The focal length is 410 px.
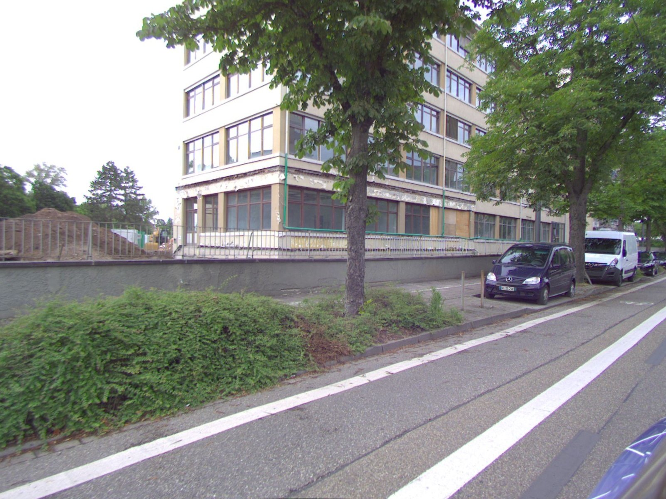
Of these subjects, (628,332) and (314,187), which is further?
(314,187)

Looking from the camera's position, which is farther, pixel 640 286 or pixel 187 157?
pixel 187 157

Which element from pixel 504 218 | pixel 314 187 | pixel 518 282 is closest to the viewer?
pixel 518 282

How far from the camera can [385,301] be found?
8328mm

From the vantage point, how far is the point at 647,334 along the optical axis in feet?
25.2

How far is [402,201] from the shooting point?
31.3 m

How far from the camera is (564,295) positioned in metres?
14.4

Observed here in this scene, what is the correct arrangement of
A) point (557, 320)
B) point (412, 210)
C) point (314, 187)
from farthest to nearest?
1. point (412, 210)
2. point (314, 187)
3. point (557, 320)

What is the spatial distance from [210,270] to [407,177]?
2469 cm

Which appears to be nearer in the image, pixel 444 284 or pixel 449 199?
pixel 444 284

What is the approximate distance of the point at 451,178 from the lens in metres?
41.4

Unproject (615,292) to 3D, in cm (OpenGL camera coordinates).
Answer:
(1043, -151, -1604)

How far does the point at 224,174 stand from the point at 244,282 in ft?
57.9

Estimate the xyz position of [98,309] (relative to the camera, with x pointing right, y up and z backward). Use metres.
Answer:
(-2.49, -0.61, -4.25)

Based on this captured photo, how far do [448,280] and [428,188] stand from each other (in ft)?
59.6

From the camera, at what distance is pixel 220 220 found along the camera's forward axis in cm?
2686

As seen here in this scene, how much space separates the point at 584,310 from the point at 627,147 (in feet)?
40.5

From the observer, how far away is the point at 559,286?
13.0m

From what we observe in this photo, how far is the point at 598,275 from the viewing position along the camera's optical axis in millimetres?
18989

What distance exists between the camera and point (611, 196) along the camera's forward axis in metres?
25.7

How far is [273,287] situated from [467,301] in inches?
208

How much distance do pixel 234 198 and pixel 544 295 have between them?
20.3 meters

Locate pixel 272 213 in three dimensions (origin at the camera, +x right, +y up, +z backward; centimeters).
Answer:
(-344, 197, -2307)
